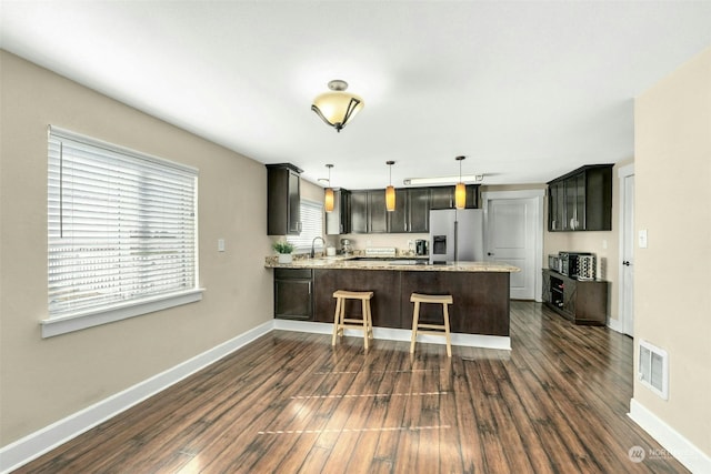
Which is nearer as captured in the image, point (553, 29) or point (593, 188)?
point (553, 29)

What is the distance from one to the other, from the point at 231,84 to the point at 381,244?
507 cm

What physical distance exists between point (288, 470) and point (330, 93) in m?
2.15

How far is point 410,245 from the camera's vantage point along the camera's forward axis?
260 inches

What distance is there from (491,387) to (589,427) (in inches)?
27.2

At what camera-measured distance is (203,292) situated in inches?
124

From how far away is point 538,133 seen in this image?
9.96 ft

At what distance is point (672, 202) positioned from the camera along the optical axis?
1.88m

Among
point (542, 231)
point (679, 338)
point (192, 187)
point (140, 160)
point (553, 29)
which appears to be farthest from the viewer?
point (542, 231)

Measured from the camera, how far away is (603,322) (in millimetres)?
4402

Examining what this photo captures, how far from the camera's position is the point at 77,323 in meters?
2.05

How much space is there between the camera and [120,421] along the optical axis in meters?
2.19

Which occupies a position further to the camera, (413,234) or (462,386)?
(413,234)

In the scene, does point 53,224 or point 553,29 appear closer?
point 553,29

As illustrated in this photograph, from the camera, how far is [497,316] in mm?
3598

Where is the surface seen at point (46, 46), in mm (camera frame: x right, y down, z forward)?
(-1640, -1013, 1665)

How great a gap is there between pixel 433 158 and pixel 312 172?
1.88 metres

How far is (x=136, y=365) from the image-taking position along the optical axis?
8.07 feet

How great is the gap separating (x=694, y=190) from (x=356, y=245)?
554 centimetres

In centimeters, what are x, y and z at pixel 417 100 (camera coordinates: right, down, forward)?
(45, -100, 230)

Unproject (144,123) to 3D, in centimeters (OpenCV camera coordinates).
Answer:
(-170, -92, 254)

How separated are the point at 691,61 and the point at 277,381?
141 inches

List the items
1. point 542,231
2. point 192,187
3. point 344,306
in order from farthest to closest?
point 542,231, point 344,306, point 192,187
